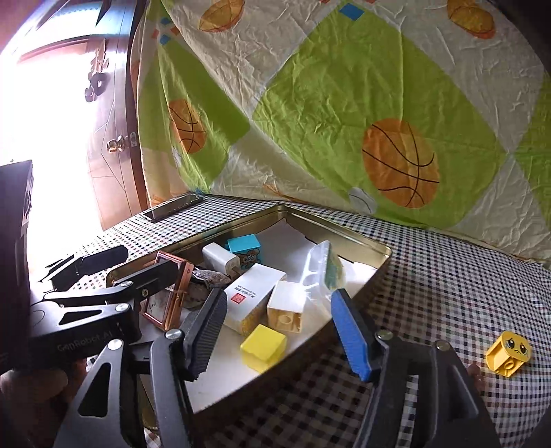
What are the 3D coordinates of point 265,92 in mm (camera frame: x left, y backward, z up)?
(25, -351, 289)

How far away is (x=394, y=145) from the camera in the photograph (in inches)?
11.85

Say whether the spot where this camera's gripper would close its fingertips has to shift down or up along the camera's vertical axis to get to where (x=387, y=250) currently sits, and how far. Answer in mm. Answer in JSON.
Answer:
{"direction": "up", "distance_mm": 21}

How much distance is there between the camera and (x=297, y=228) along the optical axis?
1.108 ft

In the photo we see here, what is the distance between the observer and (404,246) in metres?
0.31

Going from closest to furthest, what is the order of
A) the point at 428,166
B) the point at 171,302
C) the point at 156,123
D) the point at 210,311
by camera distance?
the point at 210,311
the point at 171,302
the point at 428,166
the point at 156,123

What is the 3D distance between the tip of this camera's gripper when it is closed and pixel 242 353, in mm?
61

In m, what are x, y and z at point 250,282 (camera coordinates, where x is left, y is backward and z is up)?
(0.028, -0.210, -0.045)

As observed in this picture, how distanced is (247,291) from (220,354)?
0.217ft

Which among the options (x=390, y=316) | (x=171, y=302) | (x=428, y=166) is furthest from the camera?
(x=428, y=166)

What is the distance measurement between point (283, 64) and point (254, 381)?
1.519 ft

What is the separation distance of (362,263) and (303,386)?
0.17 m

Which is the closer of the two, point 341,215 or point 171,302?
point 171,302

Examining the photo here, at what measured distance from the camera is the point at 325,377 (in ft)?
0.48

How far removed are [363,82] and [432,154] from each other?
172 millimetres

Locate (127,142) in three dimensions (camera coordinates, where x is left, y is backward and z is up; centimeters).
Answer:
(53.5, -55.6, 33.5)

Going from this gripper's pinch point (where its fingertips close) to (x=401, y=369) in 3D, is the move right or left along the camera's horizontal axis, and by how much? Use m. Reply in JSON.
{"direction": "right", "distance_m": 0.041}

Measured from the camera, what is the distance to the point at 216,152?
0.48 m

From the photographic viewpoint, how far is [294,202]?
0.48 m

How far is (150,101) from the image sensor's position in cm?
46.5

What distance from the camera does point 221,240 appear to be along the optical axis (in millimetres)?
286

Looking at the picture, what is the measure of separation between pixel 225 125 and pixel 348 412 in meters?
0.54

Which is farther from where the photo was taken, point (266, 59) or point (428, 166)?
point (266, 59)

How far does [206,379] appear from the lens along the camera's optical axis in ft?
0.45

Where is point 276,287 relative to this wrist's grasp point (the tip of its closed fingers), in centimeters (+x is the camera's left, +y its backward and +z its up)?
(0.2, -6.8, -1.2)

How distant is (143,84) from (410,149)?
0.74 metres

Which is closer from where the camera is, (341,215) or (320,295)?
(320,295)
